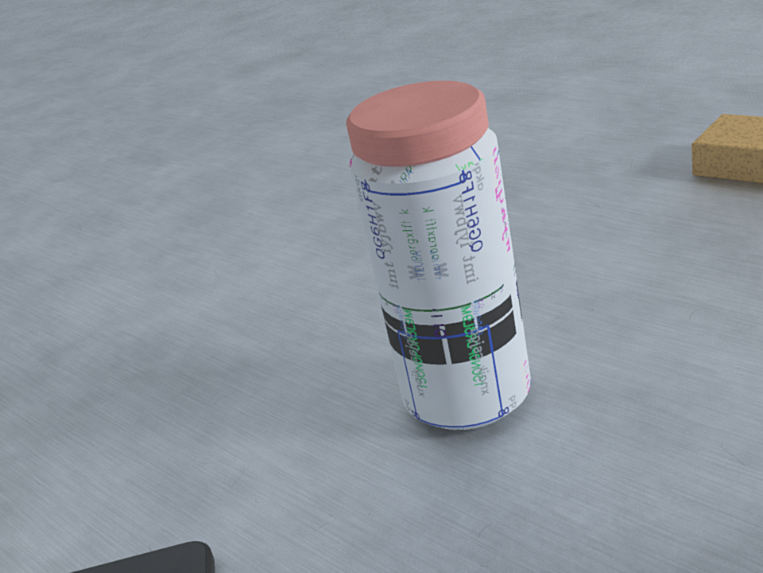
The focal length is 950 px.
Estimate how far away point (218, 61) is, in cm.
106.5
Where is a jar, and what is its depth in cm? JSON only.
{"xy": [441, 251], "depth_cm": 38.1}
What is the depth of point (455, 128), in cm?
36.2
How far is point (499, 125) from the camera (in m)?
0.74
